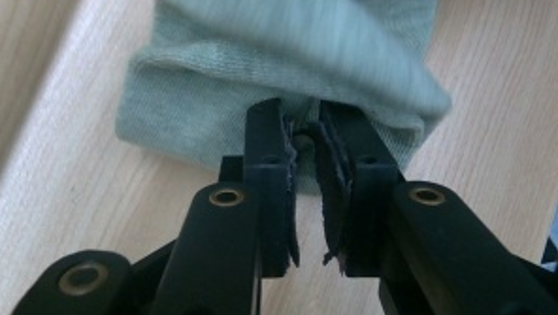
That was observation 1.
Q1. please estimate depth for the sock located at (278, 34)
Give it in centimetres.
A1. I'd estimate 8.6cm.

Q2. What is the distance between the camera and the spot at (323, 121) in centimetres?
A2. 10.1cm or so.

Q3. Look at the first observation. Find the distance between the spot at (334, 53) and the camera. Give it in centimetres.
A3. The camera is 8.4cm from the spot at (334, 53).

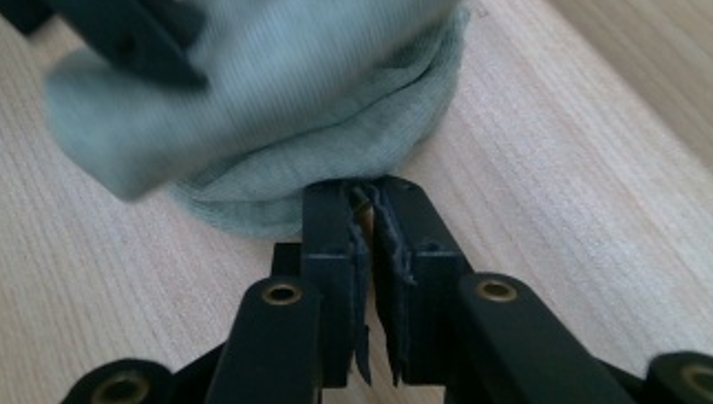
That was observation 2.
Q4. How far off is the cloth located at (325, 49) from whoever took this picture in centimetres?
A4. 6.7cm or so.

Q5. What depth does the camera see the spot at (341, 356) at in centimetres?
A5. Maybe 6.3cm.

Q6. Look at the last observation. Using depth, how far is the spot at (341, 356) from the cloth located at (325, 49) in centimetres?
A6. Around 4.2cm.

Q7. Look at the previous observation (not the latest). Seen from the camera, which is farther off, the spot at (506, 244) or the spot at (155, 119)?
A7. The spot at (506, 244), I'd say.

